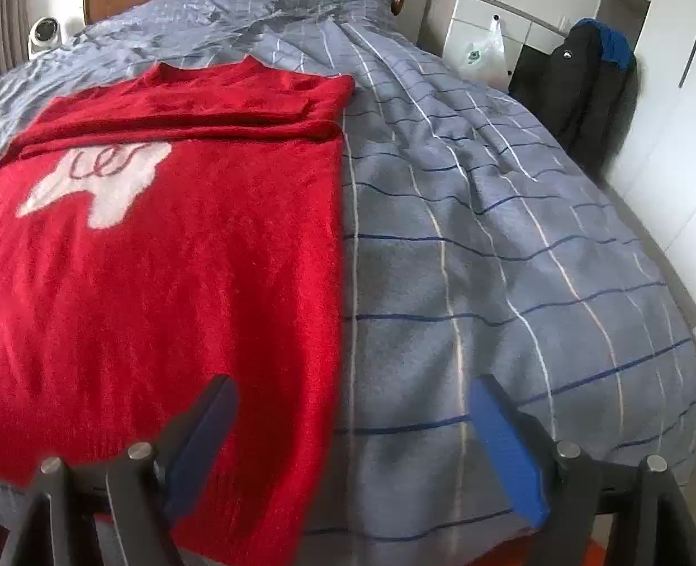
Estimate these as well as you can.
farther from camera (pixel [487, 111] vs pixel [155, 146]): pixel [487, 111]
farther from camera (the white cabinet at [481, 31] vs the white motif at [95, 177]): the white cabinet
farther from camera (the dark jacket at [593, 81] vs pixel [154, 451]): the dark jacket at [593, 81]
farther from camera (pixel [111, 188] vs pixel [430, 91]): pixel [430, 91]
farther from camera (pixel [140, 236] vs pixel [104, 409]): pixel [140, 236]
